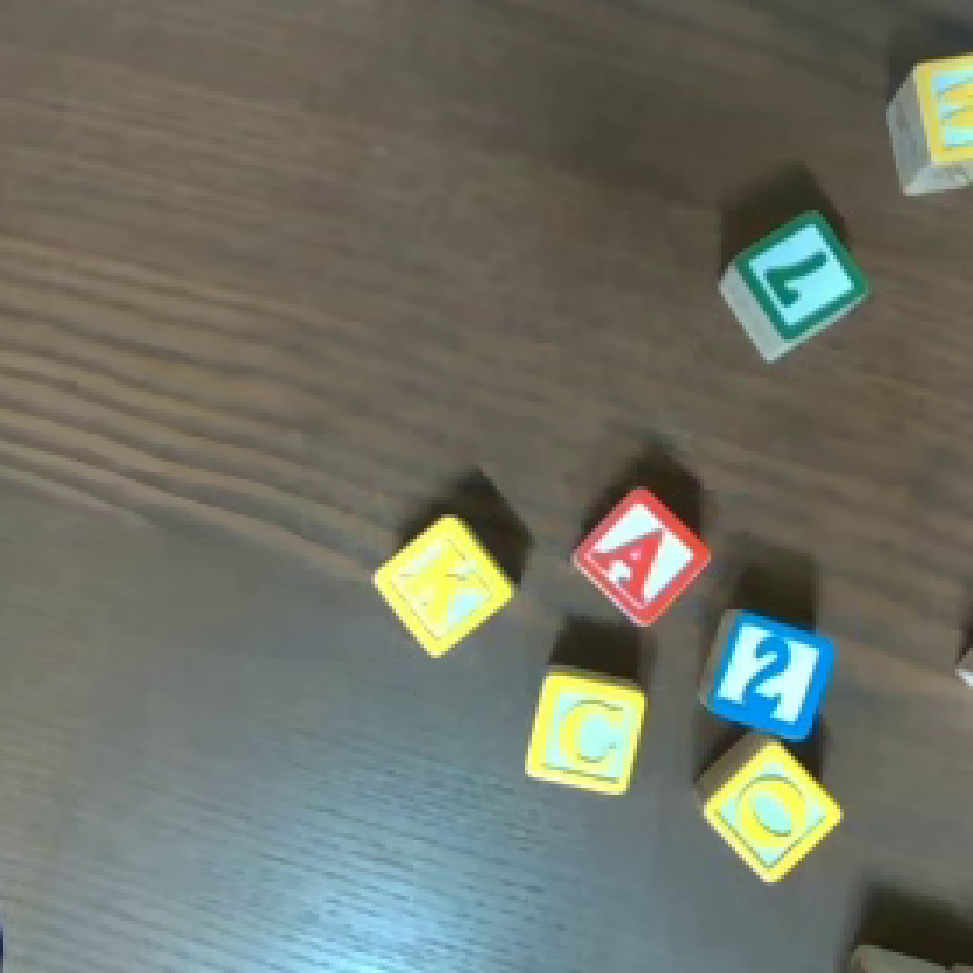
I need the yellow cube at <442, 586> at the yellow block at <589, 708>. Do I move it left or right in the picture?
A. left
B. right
B.
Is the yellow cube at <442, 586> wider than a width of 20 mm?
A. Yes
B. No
A.
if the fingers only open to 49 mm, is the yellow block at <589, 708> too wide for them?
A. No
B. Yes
A.
